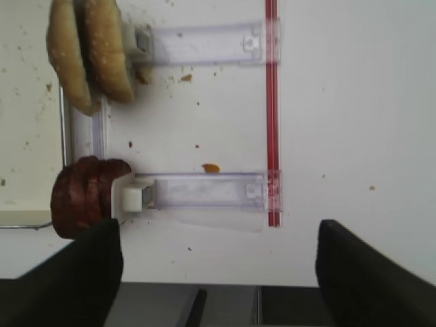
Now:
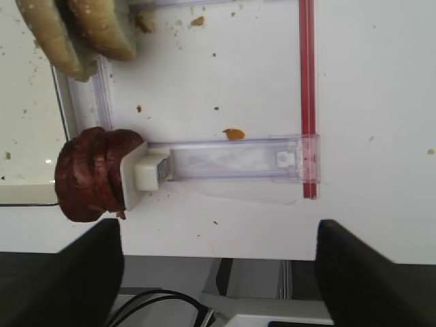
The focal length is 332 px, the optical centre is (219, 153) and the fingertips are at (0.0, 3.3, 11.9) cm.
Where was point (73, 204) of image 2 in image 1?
[64, 219]
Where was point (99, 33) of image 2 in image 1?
[109, 77]
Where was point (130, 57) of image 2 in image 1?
[130, 100]
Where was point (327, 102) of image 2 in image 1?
[288, 144]
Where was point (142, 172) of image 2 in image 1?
[128, 195]
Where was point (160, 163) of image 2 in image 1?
[145, 188]
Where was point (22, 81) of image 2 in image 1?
[30, 117]
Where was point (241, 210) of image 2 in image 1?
[213, 237]
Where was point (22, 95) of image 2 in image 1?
[27, 129]
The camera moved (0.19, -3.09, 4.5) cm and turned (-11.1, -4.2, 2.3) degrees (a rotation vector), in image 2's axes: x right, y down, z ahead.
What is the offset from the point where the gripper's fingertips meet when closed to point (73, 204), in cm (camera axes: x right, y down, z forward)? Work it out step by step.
In image 1: (64, 219)
Lens distortion: small
With the camera's turn undone = (64, 219) rotated by (11.1, 4.2, -2.3) degrees = (97, 158)
Parallax in y = 158 - 204 = -46 px
Pixels from centre = 158 - 153 = 5 px
Depth = (focal length · move down - pixels from centre · move ahead) / parallax = (332 · (-3.09) - 5 · 4.5) / (-46) = (-1025.88 - 22.5) / (-46) = -1048.38 / (-46) = 22.8 cm
Right of the camera = (x - centre x) · depth / focal length = (73 - 219) · 22.8 / 332 = -10.0 cm
Down from the camera = (y - centre y) · depth / focal length = (204 - 153) · 22.8 / 332 = 3.5 cm
Offset = (right, down, depth) - fingertips = (-10.0, 3.5, 22.8) - (0.0, 3.3, 11.9) = (-10.0, 0.2, 10.9) cm
If I closed now, would that point be between the fingertips? no
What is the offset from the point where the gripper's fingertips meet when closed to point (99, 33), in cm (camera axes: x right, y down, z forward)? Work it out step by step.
In image 1: (109, 77)
Lens distortion: small
With the camera's turn undone = (109, 77) rotated by (11.1, 4.2, -2.3) degrees = (125, 12)
Parallax in x = 125 - 99 = 26 px
Pixels from centre = 125 - 219 = -94 px
Depth = (focal length · move right - pixels from centre · move ahead) / parallax = (332 · 0.19 - (-94) · 4.5) / 26 = (63.08 - (-423)) / 26 = 486.08 / 26 = 18.7 cm
Right of the camera = (x - centre x) · depth / focal length = (99 - 219) · 18.7 / 332 = -6.8 cm
Down from the camera = (y - centre y) · depth / focal length = (33 - 153) · 18.7 / 332 = -6.8 cm
Offset = (right, down, depth) - fingertips = (-6.8, -6.8, 18.7) - (0.0, 3.3, 11.9) = (-6.8, -10.1, 6.8) cm
If I closed now, would that point be between the fingertips? no
